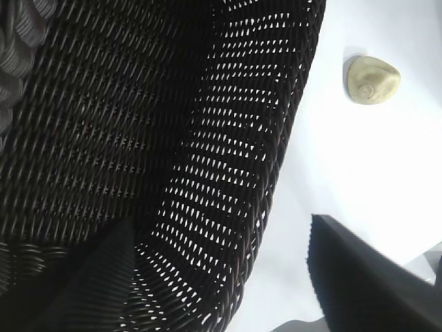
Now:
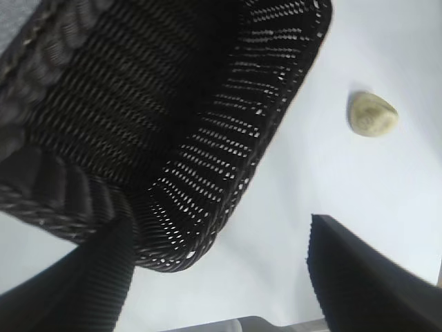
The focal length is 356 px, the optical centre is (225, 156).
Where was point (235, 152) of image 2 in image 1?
[241, 183]
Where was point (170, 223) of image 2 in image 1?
[183, 284]
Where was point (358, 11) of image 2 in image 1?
out of view
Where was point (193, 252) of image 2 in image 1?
[221, 317]
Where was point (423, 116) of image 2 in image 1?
[422, 65]
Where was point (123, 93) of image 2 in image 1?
[91, 140]
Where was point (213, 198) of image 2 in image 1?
[228, 244]
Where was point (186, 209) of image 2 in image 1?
[198, 263]
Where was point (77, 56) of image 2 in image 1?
[22, 112]
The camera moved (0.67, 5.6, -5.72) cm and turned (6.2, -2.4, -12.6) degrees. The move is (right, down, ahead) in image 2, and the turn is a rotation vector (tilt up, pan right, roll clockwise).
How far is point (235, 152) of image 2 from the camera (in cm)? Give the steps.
Same point in image 1: (241, 183)
Lens distortion: small
With the camera's turn undone = (241, 183) rotated by (-6.2, 2.4, 12.6) degrees = (246, 227)
Disparity in y = 227 − 152 = 75 px
Pixels from centre = 227 − 156 = 71 px
Depth = (focal length × move down − pixels from centre × move ahead) ÷ disparity = (356 × 5.6 − 71 × (-5.72)) ÷ 75 = (1993.6 − (-406.12)) ÷ 75 = 2399.72 ÷ 75 = 32.0 cm
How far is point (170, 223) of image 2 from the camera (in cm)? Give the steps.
Same point in image 1: (183, 284)
Lens distortion: small
With the camera's turn undone = (183, 284) rotated by (-6.2, 2.4, 12.6) degrees = (164, 317)
Disparity in y = 317 − 223 = 94 px
Pixels from centre = 317 − 156 = 161 px
Depth = (focal length × move down − pixels from centre × move ahead) ÷ disparity = (356 × 5.6 − 161 × (-5.72)) ÷ 94 = (1993.6 − (-920.92)) ÷ 94 = 2914.52 ÷ 94 = 31.0 cm
